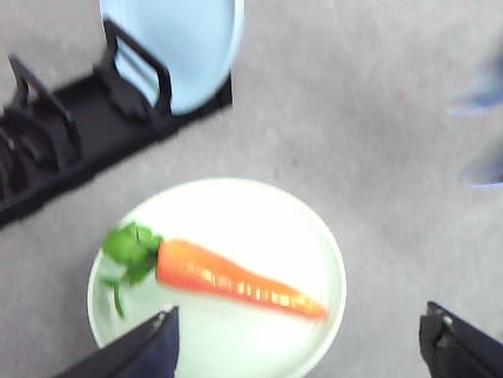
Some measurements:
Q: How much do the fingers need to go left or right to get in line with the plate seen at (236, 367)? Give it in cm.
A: 5.0 cm to the left.
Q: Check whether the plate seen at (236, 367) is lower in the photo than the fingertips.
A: Yes.
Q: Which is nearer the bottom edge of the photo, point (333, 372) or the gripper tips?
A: Point (333, 372).
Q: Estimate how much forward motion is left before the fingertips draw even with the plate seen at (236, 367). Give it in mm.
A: 223 mm.
